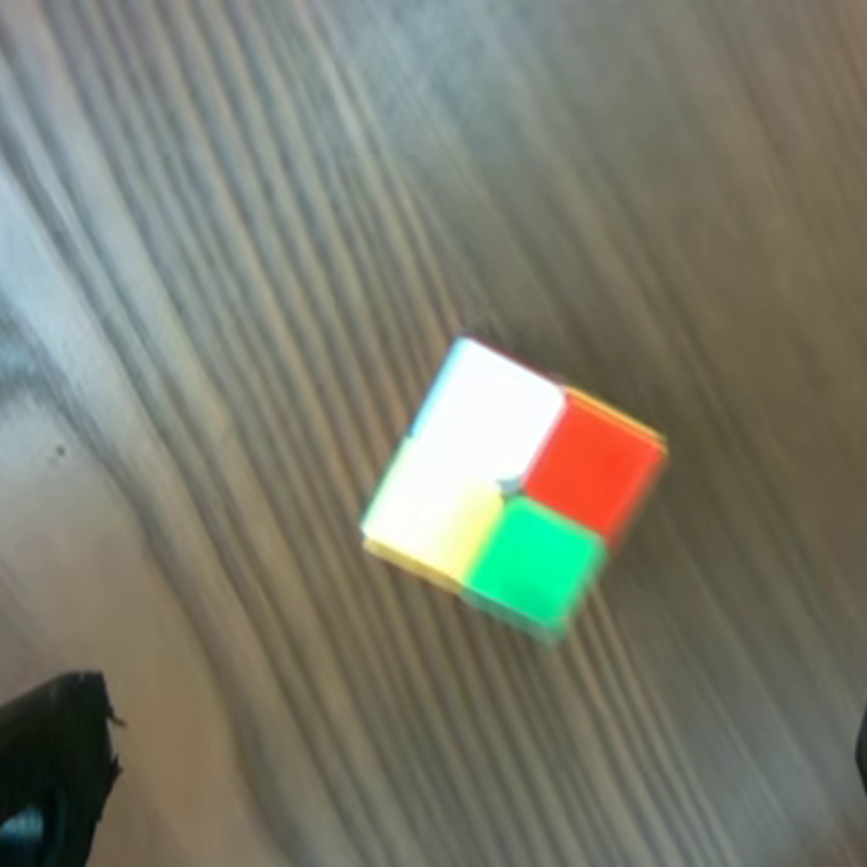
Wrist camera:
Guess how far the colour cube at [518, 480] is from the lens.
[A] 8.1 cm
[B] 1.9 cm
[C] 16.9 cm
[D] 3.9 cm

[C]

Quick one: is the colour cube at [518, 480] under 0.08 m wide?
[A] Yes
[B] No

[A]

